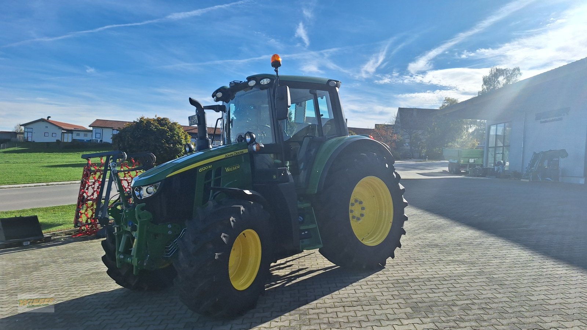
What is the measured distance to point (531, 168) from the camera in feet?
59.5

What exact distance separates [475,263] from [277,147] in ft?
10.4

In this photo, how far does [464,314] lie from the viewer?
3.41 meters

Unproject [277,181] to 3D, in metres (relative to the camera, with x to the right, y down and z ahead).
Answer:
(-0.18, 0.19, 4.13)

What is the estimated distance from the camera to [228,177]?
3.93 meters

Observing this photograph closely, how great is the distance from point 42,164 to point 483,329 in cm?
3413

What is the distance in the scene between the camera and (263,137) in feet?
15.0

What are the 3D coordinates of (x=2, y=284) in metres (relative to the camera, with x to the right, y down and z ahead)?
(-3.83, 1.57, 4.74)

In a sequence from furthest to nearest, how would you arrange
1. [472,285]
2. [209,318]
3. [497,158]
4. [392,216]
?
[497,158], [392,216], [472,285], [209,318]

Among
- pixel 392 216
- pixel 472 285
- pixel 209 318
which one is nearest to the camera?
pixel 209 318

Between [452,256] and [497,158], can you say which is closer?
[452,256]

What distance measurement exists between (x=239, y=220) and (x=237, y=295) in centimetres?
71

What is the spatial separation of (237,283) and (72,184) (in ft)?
58.5

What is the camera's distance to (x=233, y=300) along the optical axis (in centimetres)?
333

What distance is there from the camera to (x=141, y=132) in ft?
67.5

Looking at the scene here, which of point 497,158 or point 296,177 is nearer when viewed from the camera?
point 296,177

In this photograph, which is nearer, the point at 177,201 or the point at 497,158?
the point at 177,201

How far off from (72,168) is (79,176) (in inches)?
241

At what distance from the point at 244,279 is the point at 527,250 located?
14.6 feet

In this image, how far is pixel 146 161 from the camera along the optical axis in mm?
5129

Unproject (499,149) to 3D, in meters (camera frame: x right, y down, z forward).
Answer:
(13.17, -1.02, 23.00)

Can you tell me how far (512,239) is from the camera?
20.2 feet

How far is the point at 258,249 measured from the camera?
3664 mm
